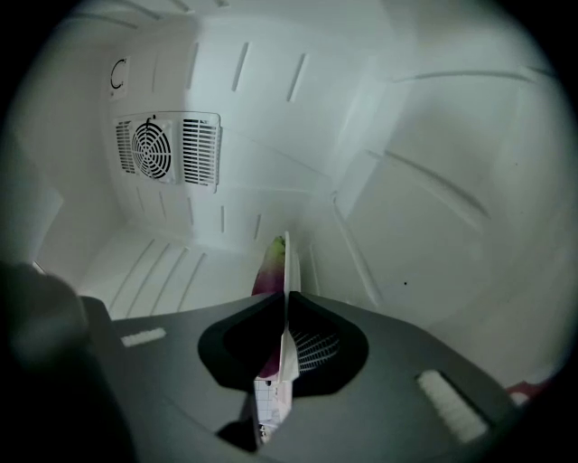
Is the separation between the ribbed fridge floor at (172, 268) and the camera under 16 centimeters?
Nope
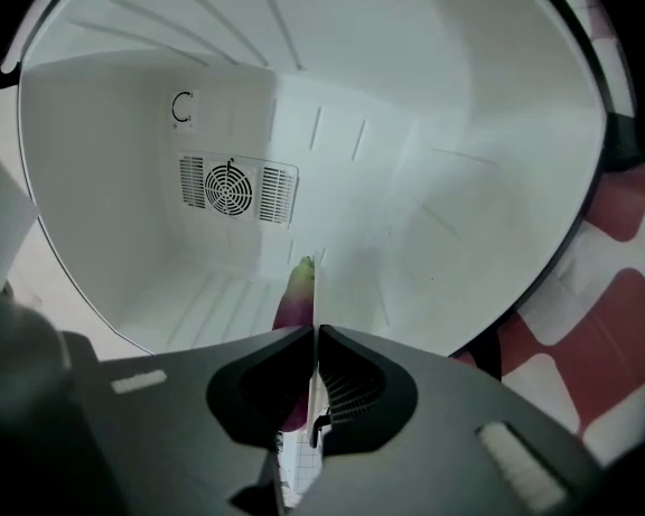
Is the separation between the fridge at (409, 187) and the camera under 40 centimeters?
Yep
